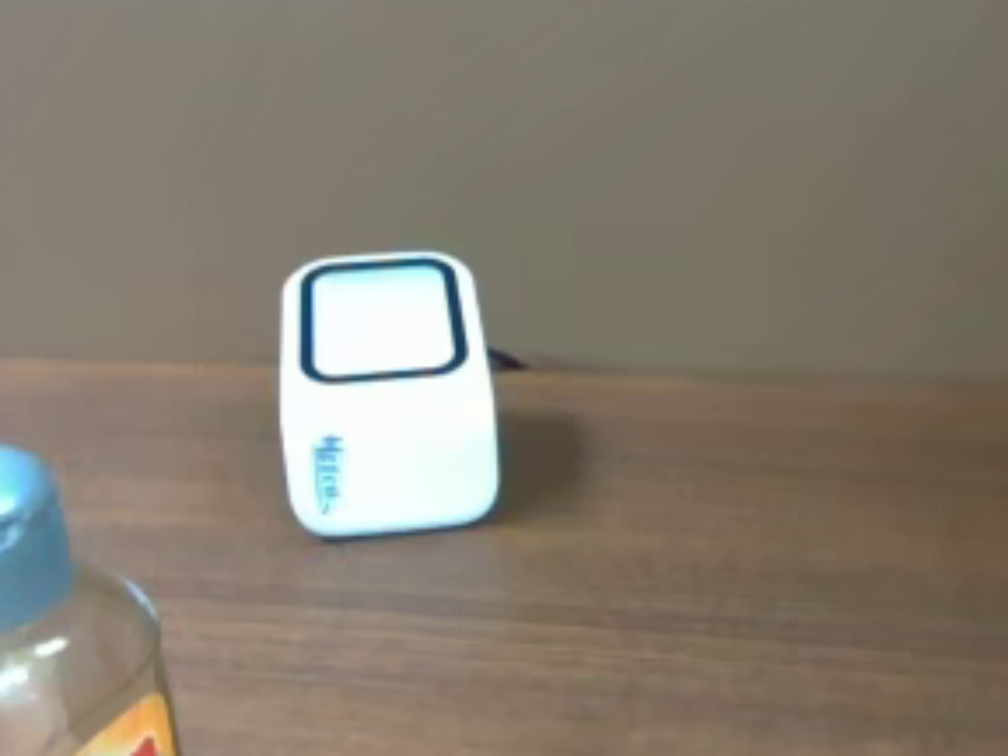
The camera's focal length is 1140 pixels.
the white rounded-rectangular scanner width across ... 3.4 in.
